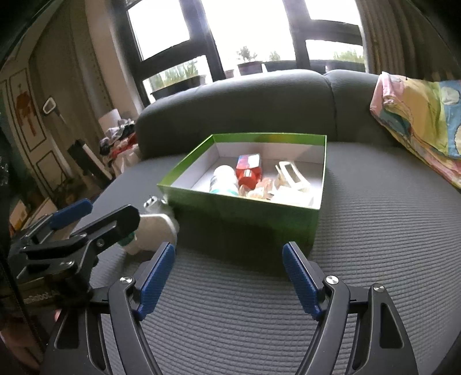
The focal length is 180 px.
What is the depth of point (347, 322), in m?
0.123
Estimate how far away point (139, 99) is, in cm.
116.4
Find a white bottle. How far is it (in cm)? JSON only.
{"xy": [224, 179], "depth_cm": 29.8}
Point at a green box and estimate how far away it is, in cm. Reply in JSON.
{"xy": [245, 212], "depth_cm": 24.0}
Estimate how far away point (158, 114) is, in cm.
59.9
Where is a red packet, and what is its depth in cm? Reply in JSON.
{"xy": [249, 170], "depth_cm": 32.8}
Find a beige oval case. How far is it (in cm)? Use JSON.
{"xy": [157, 229], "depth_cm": 25.8}
